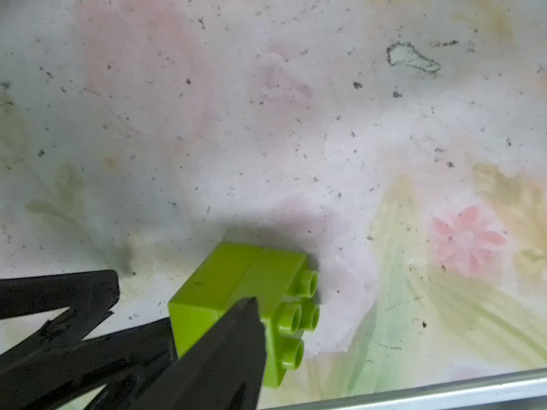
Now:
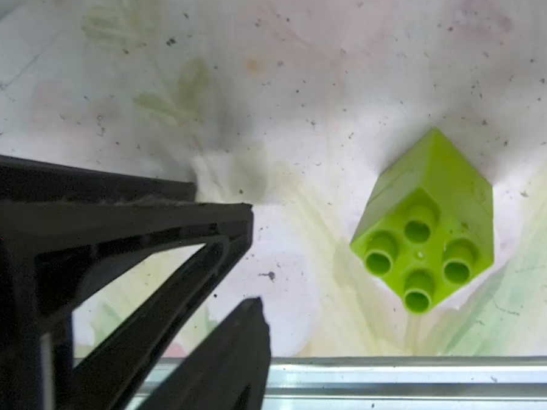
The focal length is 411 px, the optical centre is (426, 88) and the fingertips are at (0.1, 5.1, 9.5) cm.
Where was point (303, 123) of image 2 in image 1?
[166, 205]
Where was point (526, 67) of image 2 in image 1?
[335, 124]
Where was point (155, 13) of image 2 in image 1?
[22, 131]
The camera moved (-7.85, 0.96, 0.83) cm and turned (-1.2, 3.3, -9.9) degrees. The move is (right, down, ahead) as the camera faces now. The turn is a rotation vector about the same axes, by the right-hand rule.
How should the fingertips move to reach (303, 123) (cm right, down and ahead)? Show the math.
Match in image 1: (166, 205)
Lens distortion: small
With the camera's turn undone = (166, 205) rotated by (1.2, -3.3, 9.9) degrees = (117, 150)
Disparity in x = 117 − 303 = -186 px
Pixels from centre = 117 − 426 = -309 px
Depth = (focal length × move right − pixels from centre × move ahead) ÷ disparity = (411 × (-7.85) − (-309) × 0.83) ÷ (-186) = (-3226.35 − (-256.47)) ÷ (-186) = -2969.88 ÷ (-186) = 16.0 cm
Right of the camera = (x − centre x) × depth ÷ focal length = (303 − 426) × 16.0 ÷ 411 = -4.8 cm
Down from the camera = (y − centre y) × depth ÷ focal length = (123 − 88) × 16.0 ÷ 411 = 1.4 cm
Offset = (right, down, depth) − fingertips = (-4.8, 1.4, 16.0) − (0.1, 5.1, 9.5) = (-4.9, -3.7, 6.5) cm
Is that point where the fingertips would close? no
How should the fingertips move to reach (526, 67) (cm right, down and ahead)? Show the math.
Match in image 1: (335, 124)
Lens distortion: small
With the camera's turn undone = (335, 124) rotated by (1.2, -3.3, 9.9) degrees = (306, 97)
Disparity in x = 306 − 526 = -220 px
Pixels from centre = 306 − 426 = -120 px
Depth = (focal length × move right − pixels from centre × move ahead) ÷ disparity = (411 × (-7.85) − (-120) × 0.83) ÷ (-220) = (-3226.35 − (-99.6)) ÷ (-220) = -3126.75 ÷ (-220) = 14.2 cm
Right of the camera = (x − centre x) × depth ÷ focal length = (526 − 426) × 14.2 ÷ 411 = 3.5 cm
Down from the camera = (y − centre y) × depth ÷ focal length = (67 − 88) × 14.2 ÷ 411 = -0.7 cm
Offset = (right, down, depth) − fingertips = (3.5, -0.7, 14.2) − (0.1, 5.1, 9.5) = (3.4, -5.8, 4.7) cm
Is that point where the fingertips would close? no
